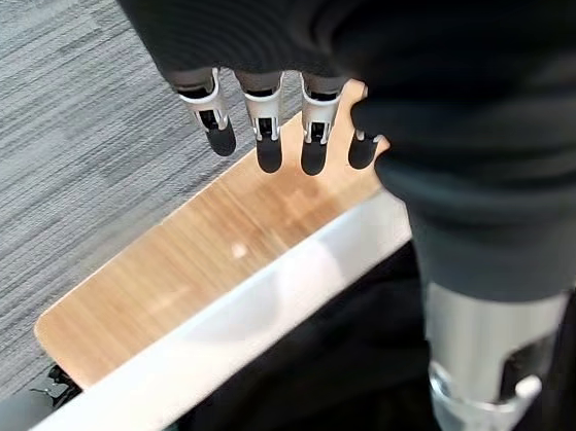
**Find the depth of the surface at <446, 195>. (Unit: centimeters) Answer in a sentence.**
In this image, the depth of the surface at <446, 195> is roughly 5.9 cm.

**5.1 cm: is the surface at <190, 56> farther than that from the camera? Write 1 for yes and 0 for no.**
1

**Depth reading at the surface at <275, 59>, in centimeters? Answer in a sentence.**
The range from the camera to the surface at <275, 59> is 7.6 cm.

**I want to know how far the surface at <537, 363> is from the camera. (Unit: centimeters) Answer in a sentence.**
From where the picture was taken, the surface at <537, 363> is about 7.3 cm away.

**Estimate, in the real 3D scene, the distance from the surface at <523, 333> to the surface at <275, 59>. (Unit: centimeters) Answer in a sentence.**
The actual distance between the surface at <523, 333> and the surface at <275, 59> is close to 8.3 cm.

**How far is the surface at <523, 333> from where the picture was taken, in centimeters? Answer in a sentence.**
In camera coordinates, the surface at <523, 333> has a depth of 6.8 cm.

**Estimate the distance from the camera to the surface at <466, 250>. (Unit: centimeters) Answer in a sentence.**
Along the camera's viewing axis, the surface at <466, 250> is 6.4 cm out.

